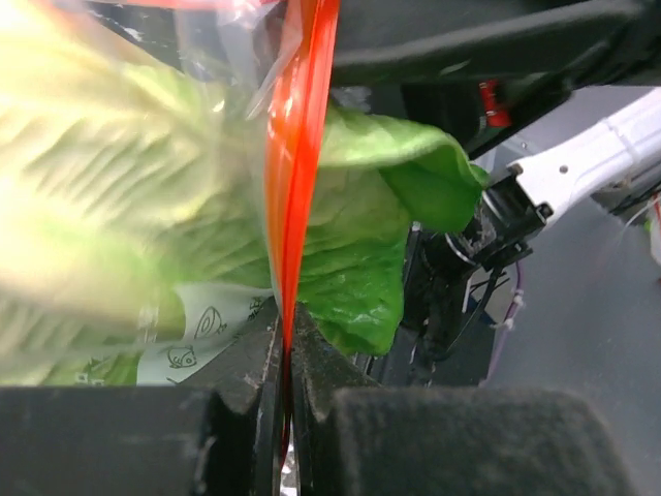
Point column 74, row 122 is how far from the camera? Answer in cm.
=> 9.2 centimetres, roughly.
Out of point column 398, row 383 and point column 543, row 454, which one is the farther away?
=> point column 398, row 383
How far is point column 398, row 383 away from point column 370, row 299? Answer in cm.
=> 32.8 centimetres
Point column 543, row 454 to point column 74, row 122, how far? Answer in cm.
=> Roughly 10.2 centimetres in a straight line.
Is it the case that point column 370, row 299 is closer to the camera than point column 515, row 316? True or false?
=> true
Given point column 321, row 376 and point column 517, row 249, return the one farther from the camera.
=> Point column 517, row 249 is further away.
